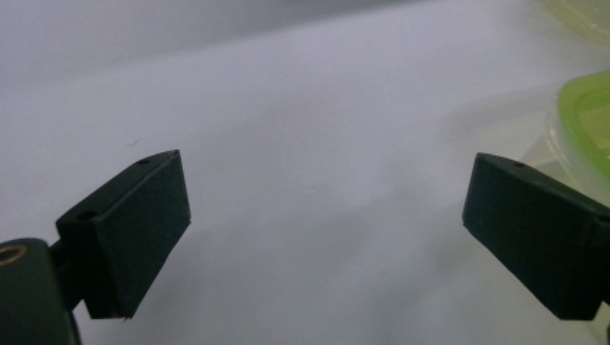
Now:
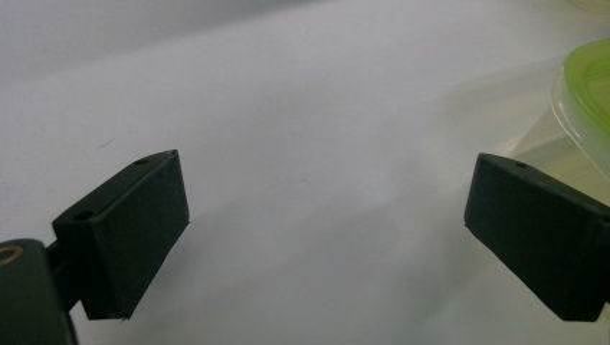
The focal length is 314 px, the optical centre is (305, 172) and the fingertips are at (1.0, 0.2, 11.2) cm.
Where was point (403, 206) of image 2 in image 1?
[404, 214]
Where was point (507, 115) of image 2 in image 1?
[505, 137]
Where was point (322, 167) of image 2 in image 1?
[327, 175]
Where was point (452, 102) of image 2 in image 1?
[454, 121]
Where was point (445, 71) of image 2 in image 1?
[450, 91]
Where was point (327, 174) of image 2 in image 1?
[331, 181]
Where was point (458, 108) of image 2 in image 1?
[459, 127]
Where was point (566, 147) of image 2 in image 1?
[554, 171]
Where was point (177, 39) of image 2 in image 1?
[197, 49]
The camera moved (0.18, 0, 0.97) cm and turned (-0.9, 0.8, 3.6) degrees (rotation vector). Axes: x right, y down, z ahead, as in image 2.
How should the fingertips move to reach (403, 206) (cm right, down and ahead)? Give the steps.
Same point in image 1: (404, 214)
Lens distortion: small
Without the rotation = (404, 214) rotated by (0.9, -0.8, -3.6) degrees = (401, 203)
Disparity in y = 203 − 206 = -3 px, too small to triangulate
Estimated depth ≈ 12.4 cm
Right of the camera = (x − centre x) × depth / focal length = (403 − 305) × 12.4 / 314 = 3.9 cm
Down from the camera = (y − centre y) × depth / focal length = (206 − 172) × 12.4 / 314 = 1.3 cm
From the fingertips = (right, down, depth) − fingertips = (3.9, 1.3, 12.4) − (1.0, 0.2, 11.2) = (2.9, 1.1, 1.2) cm
Would closing now pinch that exact spot? maybe
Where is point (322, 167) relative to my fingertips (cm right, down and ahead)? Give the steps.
Same point in image 1: (327, 175)
Lens distortion: small
Without the rotation = (327, 175) rotated by (0.9, -0.8, -3.6) degrees = (323, 169)
Disparity in y = 169 − 167 = 2 px, too small to triangulate
Estimated depth ≈ 12.8 cm
Right of the camera = (x − centre x) × depth / focal length = (322 − 305) × 12.8 / 314 = 0.7 cm
Down from the camera = (y − centre y) × depth / focal length = (167 − 172) × 12.8 / 314 = -0.2 cm
From the fingertips = (right, down, depth) − fingertips = (0.7, -0.2, 12.8) − (1.0, 0.2, 11.2) = (-0.3, -0.4, 1.6) cm
Would closing now pinch that exact spot? no
